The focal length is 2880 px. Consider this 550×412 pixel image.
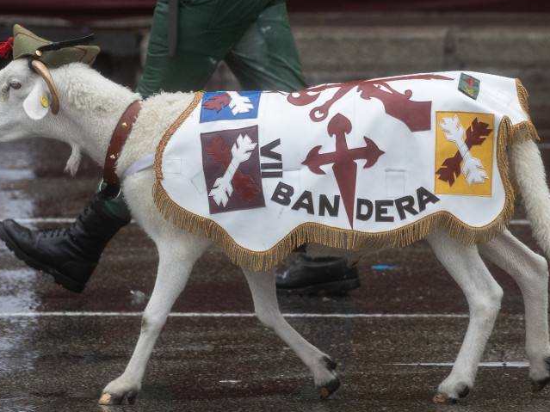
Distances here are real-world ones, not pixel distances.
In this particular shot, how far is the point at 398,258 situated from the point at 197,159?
4.69 m

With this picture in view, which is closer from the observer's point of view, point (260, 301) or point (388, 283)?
point (260, 301)

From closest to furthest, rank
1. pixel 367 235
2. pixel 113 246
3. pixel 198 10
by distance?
pixel 367 235 < pixel 198 10 < pixel 113 246

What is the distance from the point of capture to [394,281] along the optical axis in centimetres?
1337

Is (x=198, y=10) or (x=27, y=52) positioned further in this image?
(x=198, y=10)

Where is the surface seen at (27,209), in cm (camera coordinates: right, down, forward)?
(-141, 2, 1638)

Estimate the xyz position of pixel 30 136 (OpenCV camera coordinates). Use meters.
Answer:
(-0.91, -0.26, 10.72)

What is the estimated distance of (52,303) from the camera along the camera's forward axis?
12.8 m

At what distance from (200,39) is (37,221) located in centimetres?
374

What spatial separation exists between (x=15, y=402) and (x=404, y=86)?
177 cm

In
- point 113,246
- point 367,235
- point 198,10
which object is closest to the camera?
point 367,235

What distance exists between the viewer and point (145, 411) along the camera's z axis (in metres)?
9.78

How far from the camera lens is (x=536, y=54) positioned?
86.9 feet

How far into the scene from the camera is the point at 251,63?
41.6 ft

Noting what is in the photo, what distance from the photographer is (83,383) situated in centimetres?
1049

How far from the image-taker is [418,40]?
26606 millimetres

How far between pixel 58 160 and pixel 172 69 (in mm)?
7488

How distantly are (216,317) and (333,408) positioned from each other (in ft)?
7.77

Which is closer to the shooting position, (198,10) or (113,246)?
(198,10)

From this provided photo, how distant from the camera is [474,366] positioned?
985 centimetres

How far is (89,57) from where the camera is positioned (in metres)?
10.5

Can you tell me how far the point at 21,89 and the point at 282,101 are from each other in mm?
1101

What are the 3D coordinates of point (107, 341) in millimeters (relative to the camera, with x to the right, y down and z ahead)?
(-674, 546, 11548)
